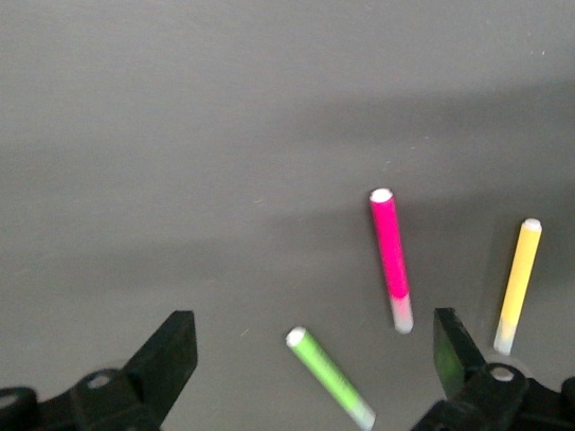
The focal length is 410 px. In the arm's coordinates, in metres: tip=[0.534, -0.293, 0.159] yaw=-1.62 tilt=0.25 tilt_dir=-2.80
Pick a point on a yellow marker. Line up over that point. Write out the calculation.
Yellow marker: pixel (531, 230)
Going straight down, the gripper lands at: (307, 197)
Error right in the image ≈ 0.178 m
Error up in the image ≈ -0.034 m
Image right, in the arm's axes = (cos(yaw), sin(yaw)) = (cos(-1.62), sin(-1.62)) = (-0.049, -0.999)
Image up, in the arm's axes = (-sin(yaw), cos(yaw)) = (0.999, -0.049)
Move = error right * image right + error up * image up = 0.178 * (-0.049, -0.999) + (-0.034) * (0.999, -0.049) = (-0.043, -0.176) m
New position = tip + move = (0.534, -0.293) + (-0.043, -0.176) = (0.491, -0.469) m
Distance to move = sqrt((-0.043)^2 + (-0.176)^2) = 0.181 m
Lined up already (within 0.02 m)? 0.181 >= 0.02, so no
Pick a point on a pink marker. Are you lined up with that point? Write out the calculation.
Pink marker: pixel (382, 198)
Going straight down, the gripper lands at: (307, 197)
Error right in the image ≈ 0.057 m
Error up in the image ≈ -0.001 m
Image right, in the arm's axes = (cos(yaw), sin(yaw)) = (cos(-1.62), sin(-1.62)) = (-0.049, -0.999)
Image up, in the arm's axes = (-sin(yaw), cos(yaw)) = (0.999, -0.049)
Move = error right * image right + error up * image up = 0.057 * (-0.049, -0.999) + (-0.001) * (0.999, -0.049) = (-0.004, -0.057) m
New position = tip + move = (0.534, -0.293) + (-0.004, -0.057) = (0.530, -0.350) m
Distance to move = sqrt((-0.004)^2 + (-0.057)^2) = 0.057 m
Lined up (within 0.02 m)? 0.057 >= 0.02, so no
